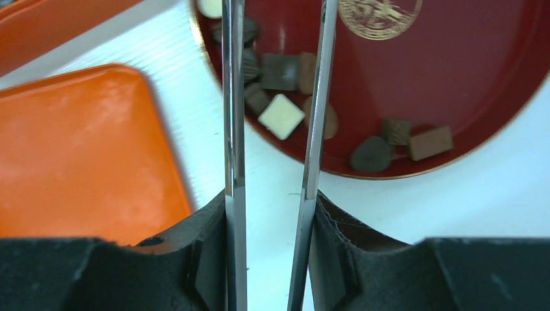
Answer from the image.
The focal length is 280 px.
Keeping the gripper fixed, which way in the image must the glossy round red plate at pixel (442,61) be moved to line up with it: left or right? Left
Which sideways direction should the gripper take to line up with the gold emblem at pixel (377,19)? Right
